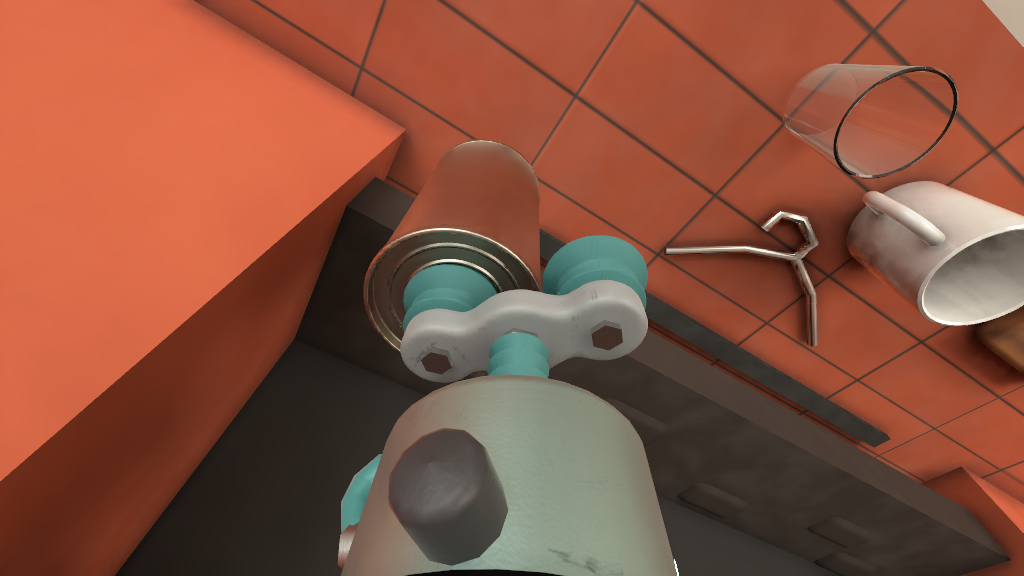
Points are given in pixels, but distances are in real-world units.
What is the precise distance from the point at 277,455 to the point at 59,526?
6.64 inches

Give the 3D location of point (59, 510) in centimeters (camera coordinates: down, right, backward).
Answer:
(6.6, -13.5, -12.0)

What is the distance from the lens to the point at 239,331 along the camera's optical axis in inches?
7.75

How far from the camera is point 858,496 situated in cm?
44.0

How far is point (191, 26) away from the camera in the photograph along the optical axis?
0.280 metres

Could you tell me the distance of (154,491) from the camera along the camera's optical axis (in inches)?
7.81

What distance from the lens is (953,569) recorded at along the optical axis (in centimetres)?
51.9

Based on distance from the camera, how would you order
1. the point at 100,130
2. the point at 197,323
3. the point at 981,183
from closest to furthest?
the point at 197,323
the point at 100,130
the point at 981,183

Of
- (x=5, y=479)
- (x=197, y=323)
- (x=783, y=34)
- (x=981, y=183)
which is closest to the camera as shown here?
(x=5, y=479)

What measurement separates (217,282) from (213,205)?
1.86 inches

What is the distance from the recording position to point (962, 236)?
0.948 ft

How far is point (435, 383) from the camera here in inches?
14.91

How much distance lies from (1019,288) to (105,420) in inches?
21.71

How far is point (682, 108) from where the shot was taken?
1.093 feet

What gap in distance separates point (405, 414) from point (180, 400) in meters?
0.156

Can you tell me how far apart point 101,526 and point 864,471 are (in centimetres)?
63.1

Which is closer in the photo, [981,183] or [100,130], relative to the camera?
[100,130]

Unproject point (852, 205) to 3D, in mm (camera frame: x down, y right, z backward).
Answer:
(-76, 314, -370)

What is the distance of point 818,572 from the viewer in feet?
1.716

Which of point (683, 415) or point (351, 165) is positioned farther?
point (683, 415)

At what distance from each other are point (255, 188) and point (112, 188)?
0.172 ft

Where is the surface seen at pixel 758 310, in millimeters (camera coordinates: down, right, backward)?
(25, 271, -442)

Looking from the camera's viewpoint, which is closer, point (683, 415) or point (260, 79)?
point (260, 79)
